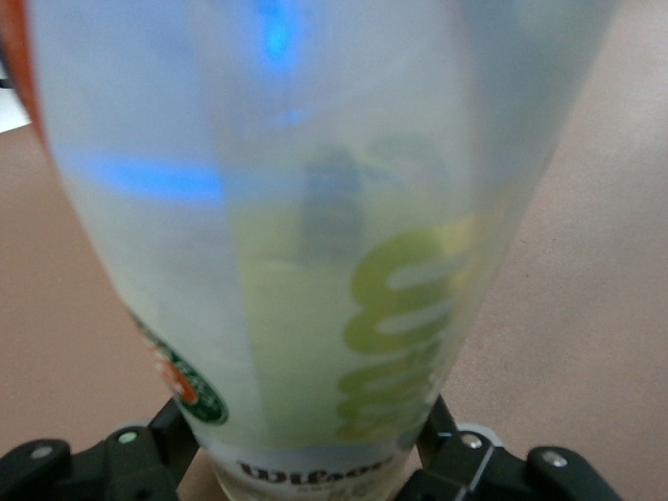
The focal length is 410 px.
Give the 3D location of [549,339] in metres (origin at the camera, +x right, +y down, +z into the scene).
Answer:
(0.112, 0.045, 0.213)

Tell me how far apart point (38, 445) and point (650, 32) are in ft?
2.691

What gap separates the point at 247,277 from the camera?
6.0cm

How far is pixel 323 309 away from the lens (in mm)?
63

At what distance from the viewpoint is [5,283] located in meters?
0.227

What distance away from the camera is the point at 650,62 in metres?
0.512

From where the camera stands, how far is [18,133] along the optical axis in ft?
1.107

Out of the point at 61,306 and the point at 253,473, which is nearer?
the point at 253,473

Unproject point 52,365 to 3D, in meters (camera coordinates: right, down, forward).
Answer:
(-0.137, 0.053, 0.193)

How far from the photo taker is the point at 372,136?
0.218 feet

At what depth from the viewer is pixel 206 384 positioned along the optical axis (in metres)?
0.080

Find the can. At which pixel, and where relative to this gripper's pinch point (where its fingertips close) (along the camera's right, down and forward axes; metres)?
(313, 261), offset (0.007, -0.061, -0.104)

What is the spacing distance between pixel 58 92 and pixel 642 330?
270mm

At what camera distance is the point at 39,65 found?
6.1cm

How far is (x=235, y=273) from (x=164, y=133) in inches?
0.95

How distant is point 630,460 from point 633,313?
89mm

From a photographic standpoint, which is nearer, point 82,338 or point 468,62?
point 468,62

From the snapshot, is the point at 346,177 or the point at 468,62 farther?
the point at 468,62
